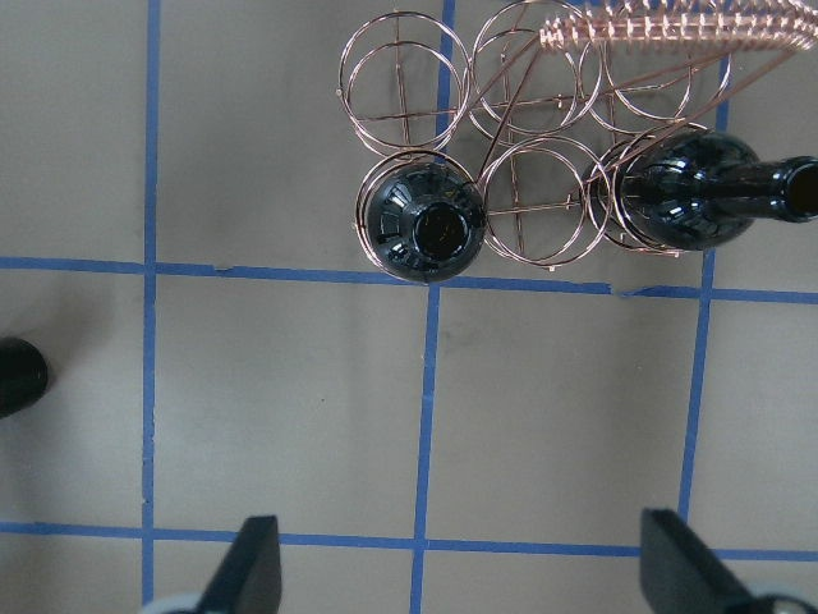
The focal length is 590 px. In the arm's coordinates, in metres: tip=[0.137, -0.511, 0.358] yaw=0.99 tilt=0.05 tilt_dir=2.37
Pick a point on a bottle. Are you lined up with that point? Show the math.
Bottle: at (699, 186)
Where the gripper would land: (423, 354)
Error right in the picture ≈ 0.151 m
Error up in the picture ≈ 0.116 m
Picture right, in the arm's axes = (cos(yaw), sin(yaw)) = (cos(0.99), sin(0.99)) = (0.549, 0.836)
Picture up, in the arm's axes = (-sin(yaw), cos(yaw)) = (-0.836, 0.549)
Move = error right * picture right + error up * picture up = 0.151 * (0.549, 0.836) + 0.116 * (-0.836, 0.549) = (-0.014, 0.190) m
Goal = tip + move = (0.137, -0.511) + (-0.014, 0.190) = (0.123, -0.321) m
Distance to move = sqrt((-0.014)^2 + 0.190^2) = 0.191 m
Lined up (within 0.02 m)? 0.191 >= 0.02, so no
